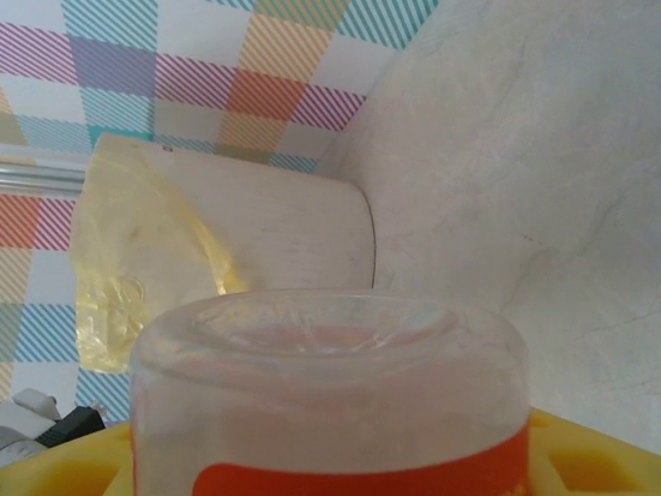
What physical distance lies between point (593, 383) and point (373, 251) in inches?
11.73

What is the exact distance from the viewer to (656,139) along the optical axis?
0.24m

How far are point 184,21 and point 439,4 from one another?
251 millimetres

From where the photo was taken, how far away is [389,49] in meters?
0.52

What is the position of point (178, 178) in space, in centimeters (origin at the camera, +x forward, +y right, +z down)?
(46.9, -15.3, -7.0)

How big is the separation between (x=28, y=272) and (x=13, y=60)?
336 mm

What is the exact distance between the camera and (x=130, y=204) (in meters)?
0.42

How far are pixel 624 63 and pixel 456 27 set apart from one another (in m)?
0.19

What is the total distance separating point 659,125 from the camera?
0.24 meters

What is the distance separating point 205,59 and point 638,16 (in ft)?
1.36

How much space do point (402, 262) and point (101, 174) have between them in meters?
0.30

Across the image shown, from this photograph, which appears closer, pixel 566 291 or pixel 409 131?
pixel 566 291

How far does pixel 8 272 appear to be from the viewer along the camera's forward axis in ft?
2.30

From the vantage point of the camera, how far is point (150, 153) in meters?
0.48

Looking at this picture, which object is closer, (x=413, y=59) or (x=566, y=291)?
(x=566, y=291)

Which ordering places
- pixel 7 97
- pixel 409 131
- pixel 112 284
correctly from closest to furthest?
pixel 112 284 → pixel 409 131 → pixel 7 97

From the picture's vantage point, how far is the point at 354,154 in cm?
62.1

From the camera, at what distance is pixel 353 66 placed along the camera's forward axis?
54.3 centimetres

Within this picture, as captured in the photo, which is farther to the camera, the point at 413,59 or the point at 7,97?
the point at 7,97

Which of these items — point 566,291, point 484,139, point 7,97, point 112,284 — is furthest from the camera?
point 7,97

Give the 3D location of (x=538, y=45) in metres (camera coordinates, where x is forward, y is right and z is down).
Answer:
(0.322, 0.141, -0.138)

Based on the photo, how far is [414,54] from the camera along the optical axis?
0.48 meters

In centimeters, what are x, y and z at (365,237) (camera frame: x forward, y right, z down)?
(53.5, 3.9, -1.2)
